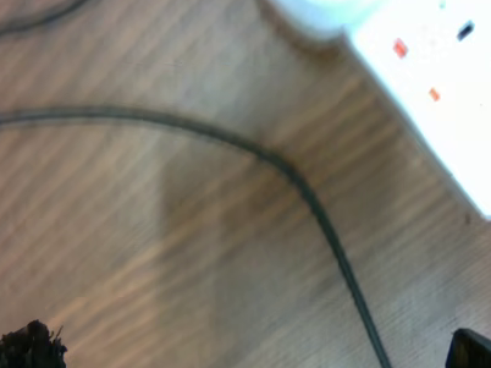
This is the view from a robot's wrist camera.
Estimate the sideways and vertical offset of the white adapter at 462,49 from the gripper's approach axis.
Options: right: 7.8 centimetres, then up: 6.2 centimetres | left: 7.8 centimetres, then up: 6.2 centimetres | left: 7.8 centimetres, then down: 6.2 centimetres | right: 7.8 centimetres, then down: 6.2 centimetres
right: 7.8 centimetres, then up: 6.2 centimetres
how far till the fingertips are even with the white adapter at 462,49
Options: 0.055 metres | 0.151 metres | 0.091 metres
0.091 metres
